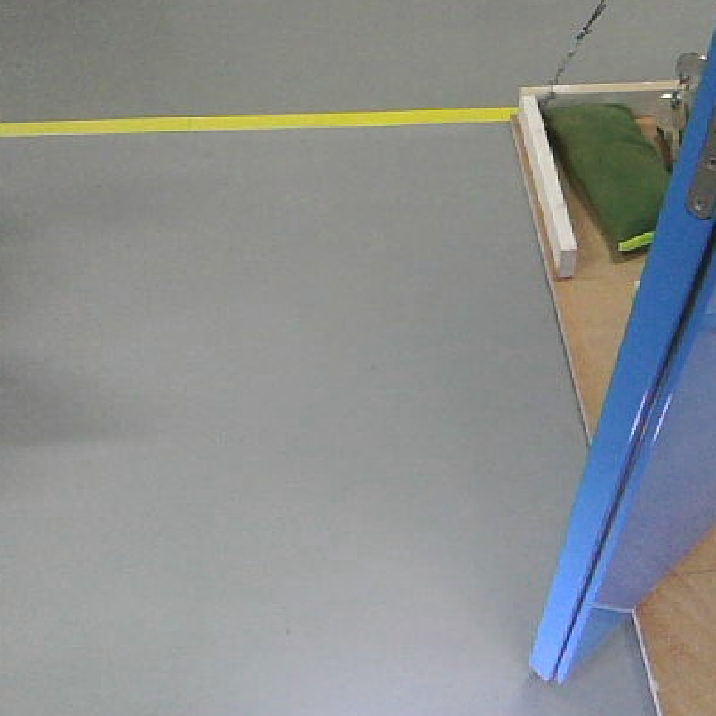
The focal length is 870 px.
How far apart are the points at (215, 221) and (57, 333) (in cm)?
40.4
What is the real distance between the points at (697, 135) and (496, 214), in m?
1.372
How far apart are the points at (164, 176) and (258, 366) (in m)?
0.646
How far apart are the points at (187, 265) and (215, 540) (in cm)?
64.2
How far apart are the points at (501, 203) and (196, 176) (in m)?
0.697
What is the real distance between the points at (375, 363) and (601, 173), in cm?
65.4
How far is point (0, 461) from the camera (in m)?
1.534
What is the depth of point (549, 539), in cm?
141.2
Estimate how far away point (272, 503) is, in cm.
144.8
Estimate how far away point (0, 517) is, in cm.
144.9
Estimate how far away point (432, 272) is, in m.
1.789
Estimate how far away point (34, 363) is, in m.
1.674
